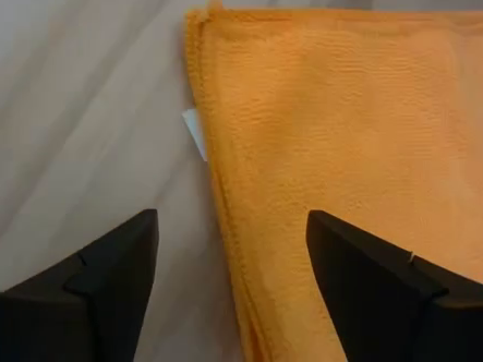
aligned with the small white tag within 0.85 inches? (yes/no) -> No
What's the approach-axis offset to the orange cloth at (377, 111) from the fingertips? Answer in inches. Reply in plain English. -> Counting only the direction the gripper points, the orange cloth is ahead of the jaw tips by 2.4 inches.
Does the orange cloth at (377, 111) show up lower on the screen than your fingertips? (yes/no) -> No.
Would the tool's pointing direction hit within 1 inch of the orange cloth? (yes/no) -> No
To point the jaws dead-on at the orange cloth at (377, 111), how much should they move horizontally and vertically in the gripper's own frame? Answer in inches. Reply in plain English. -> The alignment correction needed for the orange cloth at (377, 111) in the gripper's frame is 2.6 inches right and 1.0 inches up.
